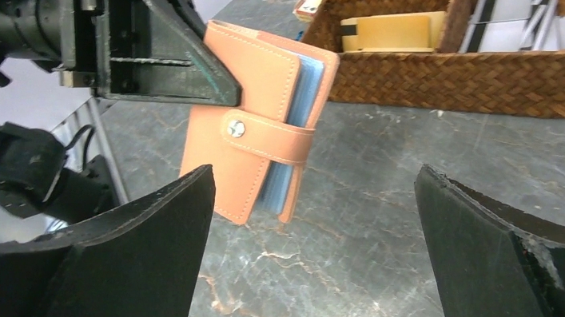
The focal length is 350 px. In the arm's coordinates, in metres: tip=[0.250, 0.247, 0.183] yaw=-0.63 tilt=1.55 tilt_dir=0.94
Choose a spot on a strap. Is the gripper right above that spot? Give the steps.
Strap: at (272, 139)
Where the gripper would land: (399, 275)
Offset right in the image ≈ -0.030 m
Offset up in the image ≈ 0.034 m
Image right, in the arm's axes = (cos(yaw), sin(yaw)) = (cos(-0.63), sin(-0.63)) = (0.808, -0.589)
Image up, in the arm's axes = (-sin(yaw), cos(yaw)) = (0.589, 0.808)
Move = offset right · image right + offset up · image up = -0.030 · (0.808, -0.589) + 0.034 · (0.589, 0.808) = (-0.004, 0.045) m
Target = tip + move = (0.250, 0.247) + (-0.004, 0.045) = (0.246, 0.292) m
Length of the move = √((-0.004)² + 0.045²) = 0.045 m
Lined up (within 0.02 m)? 0.045 ≥ 0.02, so no
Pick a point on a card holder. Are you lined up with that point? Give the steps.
Card holder: at (241, 138)
Where the gripper would land: (399, 275)
Offset right in the image ≈ -0.048 m
Offset up in the image ≈ 0.038 m
Image right, in the arm's axes = (cos(yaw), sin(yaw)) = (cos(-0.63), sin(-0.63)) = (0.808, -0.589)
Image up, in the arm's axes = (-sin(yaw), cos(yaw)) = (0.589, 0.808)
Move = offset right · image right + offset up · image up = -0.048 · (0.808, -0.589) + 0.038 · (0.589, 0.808) = (-0.016, 0.059) m
Target = tip + move = (0.250, 0.247) + (-0.016, 0.059) = (0.234, 0.306) m
Length of the move = √((-0.016)² + 0.059²) = 0.061 m
Lined up (within 0.02 m)? 0.061 ≥ 0.02, so no
